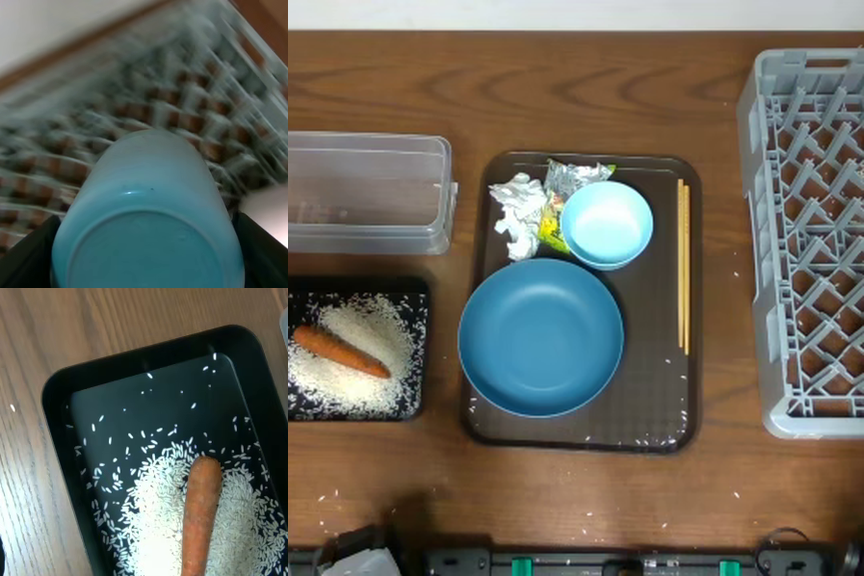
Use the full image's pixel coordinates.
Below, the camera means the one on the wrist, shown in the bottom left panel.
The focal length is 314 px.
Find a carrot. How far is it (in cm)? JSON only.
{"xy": [201, 520], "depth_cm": 25.8}
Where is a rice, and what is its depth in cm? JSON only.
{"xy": [149, 516], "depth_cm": 27.5}
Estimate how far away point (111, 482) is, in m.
0.27
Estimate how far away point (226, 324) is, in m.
0.30
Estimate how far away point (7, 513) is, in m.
0.26
